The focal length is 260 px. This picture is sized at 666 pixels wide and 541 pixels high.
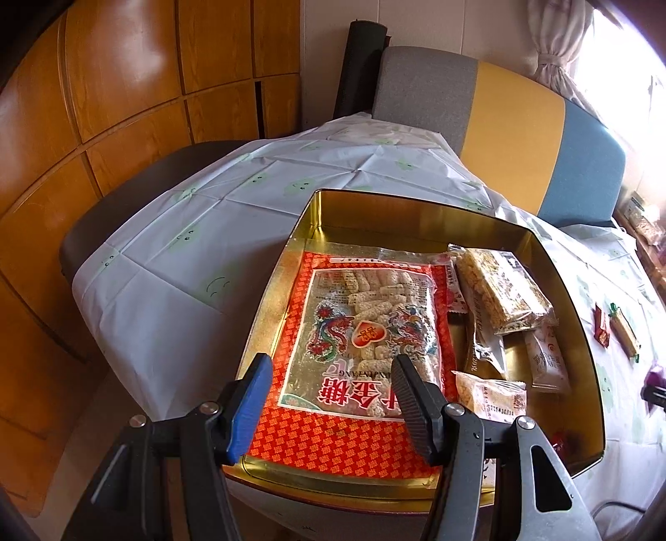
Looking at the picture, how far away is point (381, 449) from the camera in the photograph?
14.2 cm

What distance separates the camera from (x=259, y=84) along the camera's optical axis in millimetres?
811

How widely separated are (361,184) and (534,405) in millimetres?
372

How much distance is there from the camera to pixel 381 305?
209 mm

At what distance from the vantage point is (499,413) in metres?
0.130

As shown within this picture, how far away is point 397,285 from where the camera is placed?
0.719 ft

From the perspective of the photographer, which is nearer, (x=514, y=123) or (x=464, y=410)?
(x=464, y=410)

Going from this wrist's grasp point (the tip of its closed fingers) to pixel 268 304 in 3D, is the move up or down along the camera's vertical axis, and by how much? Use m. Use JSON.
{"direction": "up", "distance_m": 0.025}

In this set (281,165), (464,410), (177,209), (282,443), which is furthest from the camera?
(281,165)

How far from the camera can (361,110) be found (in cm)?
88.8

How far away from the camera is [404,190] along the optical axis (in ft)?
1.207

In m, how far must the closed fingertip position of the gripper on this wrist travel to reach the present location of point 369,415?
0.060

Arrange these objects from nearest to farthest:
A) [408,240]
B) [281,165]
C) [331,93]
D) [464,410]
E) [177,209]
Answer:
[464,410]
[408,240]
[177,209]
[281,165]
[331,93]

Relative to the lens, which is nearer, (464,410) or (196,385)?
(464,410)

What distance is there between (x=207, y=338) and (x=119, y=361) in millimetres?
108

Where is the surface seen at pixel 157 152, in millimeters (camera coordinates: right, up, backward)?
(-550, 439, -582)

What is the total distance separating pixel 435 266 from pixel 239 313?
0.638 feet

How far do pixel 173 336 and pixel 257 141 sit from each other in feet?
1.779

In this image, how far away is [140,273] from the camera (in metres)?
0.256

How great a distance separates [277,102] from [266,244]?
1107 millimetres

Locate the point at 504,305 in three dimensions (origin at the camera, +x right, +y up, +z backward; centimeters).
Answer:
(14.4, -1.2, -17.7)

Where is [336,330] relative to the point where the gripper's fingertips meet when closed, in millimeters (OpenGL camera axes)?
(5, 3, -72)

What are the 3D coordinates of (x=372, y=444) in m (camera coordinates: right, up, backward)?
(0.028, -0.101, -0.145)

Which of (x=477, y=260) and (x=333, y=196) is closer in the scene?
(x=477, y=260)

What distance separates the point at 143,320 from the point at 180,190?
0.970 feet

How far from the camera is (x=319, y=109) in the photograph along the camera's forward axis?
3.722 feet

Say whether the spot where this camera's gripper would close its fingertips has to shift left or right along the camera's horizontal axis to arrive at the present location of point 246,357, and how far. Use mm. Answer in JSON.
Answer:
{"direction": "left", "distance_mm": 49}
